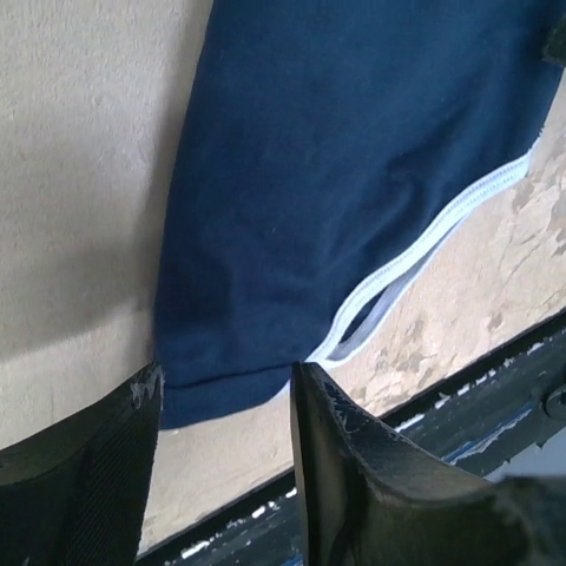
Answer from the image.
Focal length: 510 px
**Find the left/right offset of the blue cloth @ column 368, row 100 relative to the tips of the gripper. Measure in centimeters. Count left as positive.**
-4.3

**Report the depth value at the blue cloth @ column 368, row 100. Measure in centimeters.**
16.9

